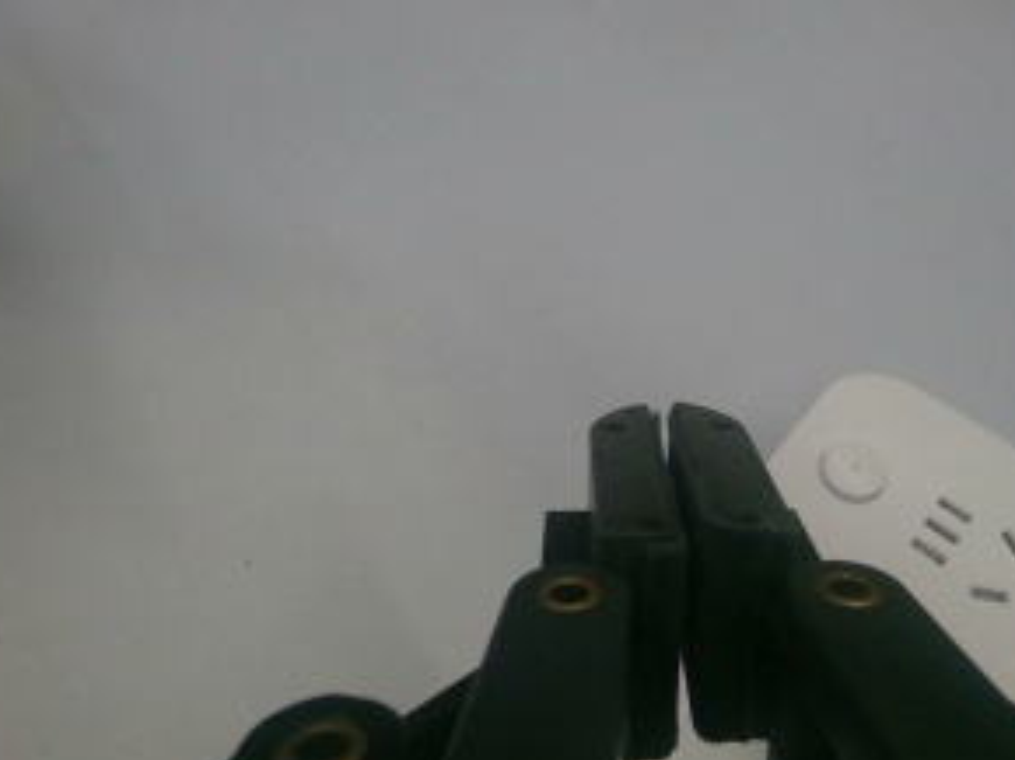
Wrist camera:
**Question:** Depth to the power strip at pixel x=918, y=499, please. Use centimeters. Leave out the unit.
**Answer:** 16.8

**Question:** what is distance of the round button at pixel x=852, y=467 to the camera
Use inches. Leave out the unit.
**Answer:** 6.7

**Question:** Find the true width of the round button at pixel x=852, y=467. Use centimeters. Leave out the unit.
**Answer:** 1.4

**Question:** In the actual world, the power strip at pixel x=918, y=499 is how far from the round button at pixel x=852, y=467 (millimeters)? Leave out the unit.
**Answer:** 16

